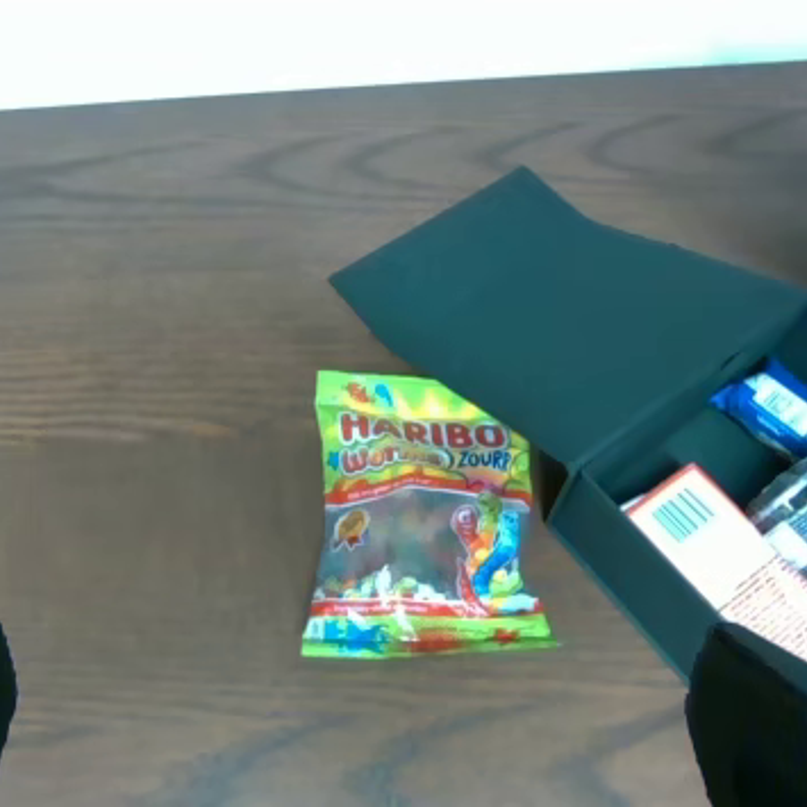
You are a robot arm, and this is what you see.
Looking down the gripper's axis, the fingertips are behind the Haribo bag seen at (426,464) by 31 cm.
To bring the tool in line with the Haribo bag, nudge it right.
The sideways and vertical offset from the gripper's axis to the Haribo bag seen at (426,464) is 5 cm right and 16 cm down.
